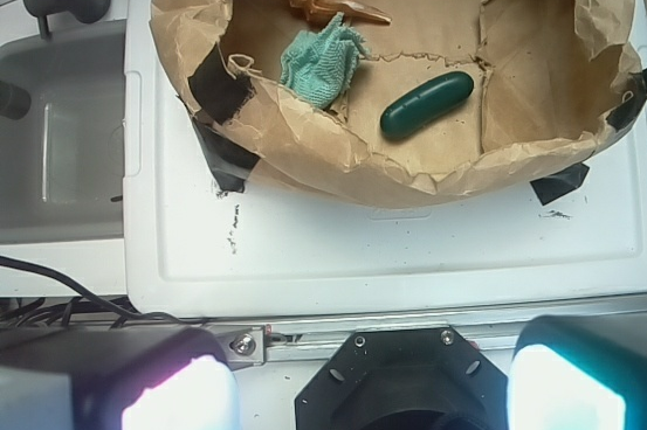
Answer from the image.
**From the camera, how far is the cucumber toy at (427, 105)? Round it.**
The cucumber toy at (427, 105) sits about 27 cm away.

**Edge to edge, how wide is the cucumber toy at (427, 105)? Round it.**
Probably around 3 cm.

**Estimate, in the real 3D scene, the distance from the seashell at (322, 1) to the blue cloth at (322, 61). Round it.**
approx 5 cm

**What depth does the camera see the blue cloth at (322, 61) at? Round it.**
The camera is 26 cm from the blue cloth at (322, 61).

